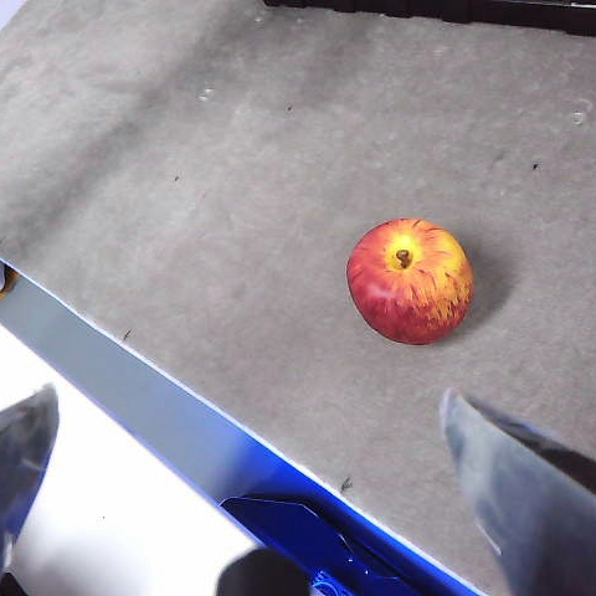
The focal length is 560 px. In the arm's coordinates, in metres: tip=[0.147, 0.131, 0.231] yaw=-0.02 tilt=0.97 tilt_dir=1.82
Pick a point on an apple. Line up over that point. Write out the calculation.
Apple: pixel (409, 270)
Spot straight below the gripper: (396, 542)
Offset right in the image ≈ 0.033 m
Offset up in the image ≈ 0.131 m
Image right, in the arm's axes = (cos(yaw), sin(yaw)) = (cos(-0.02), sin(-0.02)) = (1.000, -0.020)
Image up, in the arm's axes = (-sin(yaw), cos(yaw)) = (0.020, 1.000)
Move = offset right * image right + offset up * image up = 0.033 * (1.000, -0.020) + 0.131 * (0.020, 1.000) = (0.036, 0.130) m
Target = tip + move = (0.147, 0.131) + (0.036, 0.130) = (0.183, 0.261) m
Length of the move = sqrt(0.036^2 + 0.130^2) = 0.135 m
Lined up before moving (within 0.02 m)? 0.135 >= 0.02, so no
